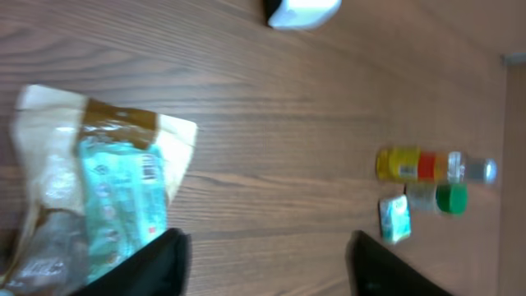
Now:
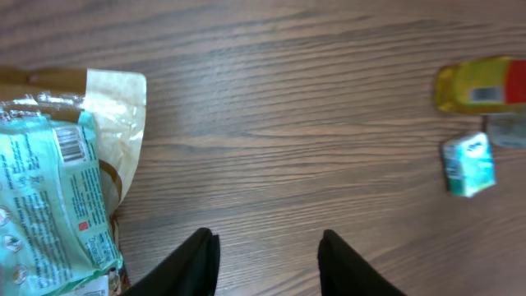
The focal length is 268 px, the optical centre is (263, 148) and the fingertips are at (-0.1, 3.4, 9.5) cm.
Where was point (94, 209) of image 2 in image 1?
[160, 218]
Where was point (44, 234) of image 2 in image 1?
[133, 232]
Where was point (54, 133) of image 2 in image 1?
[140, 158]
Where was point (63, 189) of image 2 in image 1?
[142, 200]
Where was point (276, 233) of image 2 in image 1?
[265, 257]
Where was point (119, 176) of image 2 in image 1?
[168, 196]
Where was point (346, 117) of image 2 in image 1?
[321, 173]
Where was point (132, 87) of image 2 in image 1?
[187, 131]
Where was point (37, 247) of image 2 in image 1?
[128, 240]
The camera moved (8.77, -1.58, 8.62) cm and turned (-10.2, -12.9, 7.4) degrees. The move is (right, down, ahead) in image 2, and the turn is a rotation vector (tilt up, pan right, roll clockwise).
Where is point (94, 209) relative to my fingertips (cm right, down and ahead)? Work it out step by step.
Match in image 1: (160, 218)
Lens distortion: small
Corrected for the turn = (160, 218) rotated by (10.2, 12.9, -7.4) degrees = (233, 174)
Disparity in x = 233 - 94 = 139 px
Pixels from centre = 233 - 263 = -30 px
Depth = (focal length × move right - pixels from centre × move ahead) / disparity = (268 × 8.77 - (-30) × 8.62) / 139 = (2350.36 - (-258.6)) / 139 = 2608.96 / 139 = 18.8 cm
Right of the camera = (x - centre x) × depth / focal length = (94 - 263) × 18.8 / 268 = -11.9 cm
Down from the camera = (y - centre y) × depth / focal length = (209 - 148) × 18.8 / 268 = 4.3 cm
From the fingertips = (right, down, depth) - fingertips = (-11.9, 4.3, 18.8) - (-0.1, 3.4, 9.5) = (-11.8, 0.9, 9.3) cm
Is that point where the fingertips would close? no
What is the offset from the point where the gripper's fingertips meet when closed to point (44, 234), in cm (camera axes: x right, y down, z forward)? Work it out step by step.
Match in image 1: (133, 232)
Lens distortion: small
Corrected for the turn = (133, 232) rotated by (10.2, 12.9, -7.4) degrees = (212, 188)
Disparity in x = 212 - 44 = 168 px
Pixels from centre = 212 - 263 = -51 px
Depth = (focal length × move right - pixels from centre × move ahead) / disparity = (268 × 8.77 - (-51) × 8.62) / 168 = (2350.36 - (-439.62)) / 168 = 2789.98 / 168 = 16.6 cm
Right of the camera ≈ -13.8 cm
Down from the camera ≈ 5.4 cm
From the fingertips = (right, down, depth) - fingertips = (-13.8, 5.4, 16.6) - (-0.1, 3.4, 9.5) = (-13.7, 2.0, 7.1) cm
Is that point where the fingertips would close? no
